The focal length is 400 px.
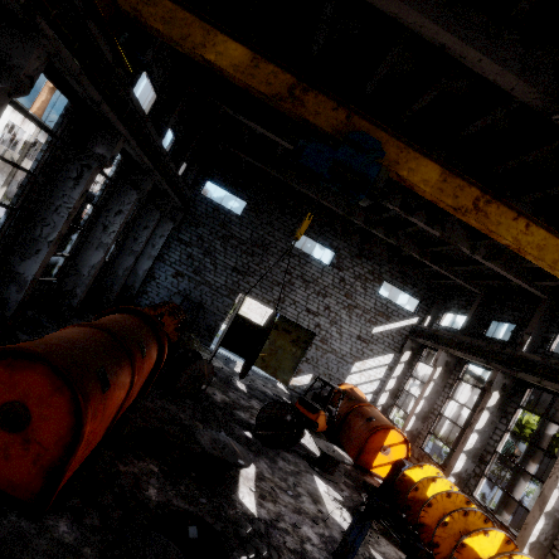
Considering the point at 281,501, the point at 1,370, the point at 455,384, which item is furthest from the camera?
the point at 455,384

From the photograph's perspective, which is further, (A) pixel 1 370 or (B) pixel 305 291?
(B) pixel 305 291

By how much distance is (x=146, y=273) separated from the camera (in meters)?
24.0

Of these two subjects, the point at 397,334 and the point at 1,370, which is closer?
the point at 1,370

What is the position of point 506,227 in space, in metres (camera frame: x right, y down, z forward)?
(4.94, -1.13, 8.83)

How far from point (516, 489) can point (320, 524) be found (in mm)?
10044

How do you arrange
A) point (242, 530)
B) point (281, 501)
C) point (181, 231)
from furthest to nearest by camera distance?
1. point (181, 231)
2. point (281, 501)
3. point (242, 530)

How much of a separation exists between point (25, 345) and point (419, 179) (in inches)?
312

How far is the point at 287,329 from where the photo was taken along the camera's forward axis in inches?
1042

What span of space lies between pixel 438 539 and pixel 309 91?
12.0 meters

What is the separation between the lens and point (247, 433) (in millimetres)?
13827

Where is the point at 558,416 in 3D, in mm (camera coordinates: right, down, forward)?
(11018, 5406, 15902)

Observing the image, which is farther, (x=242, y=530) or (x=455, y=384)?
(x=455, y=384)

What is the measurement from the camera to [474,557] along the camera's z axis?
10.2m

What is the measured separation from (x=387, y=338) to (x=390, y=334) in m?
0.35

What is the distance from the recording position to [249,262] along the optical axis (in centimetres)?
2496

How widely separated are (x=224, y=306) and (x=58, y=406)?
18799 mm

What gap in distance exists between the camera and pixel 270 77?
27.1 feet

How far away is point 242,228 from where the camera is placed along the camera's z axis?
2491 cm

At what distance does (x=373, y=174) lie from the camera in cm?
818

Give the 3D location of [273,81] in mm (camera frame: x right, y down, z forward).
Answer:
(-111, -4019, 8259)

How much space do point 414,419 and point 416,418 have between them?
94 millimetres

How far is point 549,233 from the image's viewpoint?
894cm
